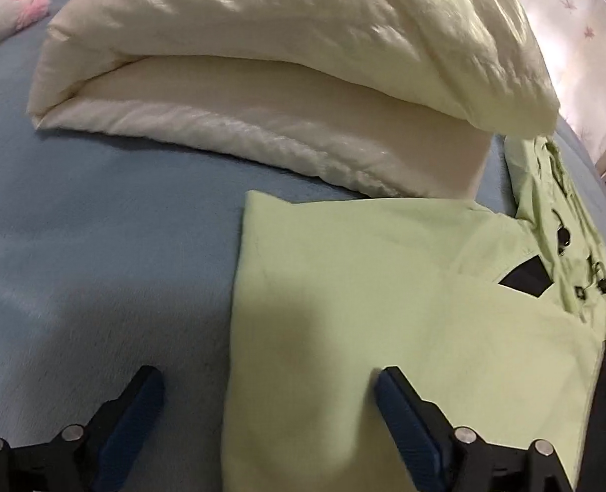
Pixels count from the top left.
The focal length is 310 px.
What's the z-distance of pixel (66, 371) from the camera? Roughly 3.2 in from the viewpoint.
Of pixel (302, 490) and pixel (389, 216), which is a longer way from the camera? Pixel (389, 216) is deeper.
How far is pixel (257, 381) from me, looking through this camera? The depth is 3.9 in.
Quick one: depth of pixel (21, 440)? Somewhere near 2.3 in.
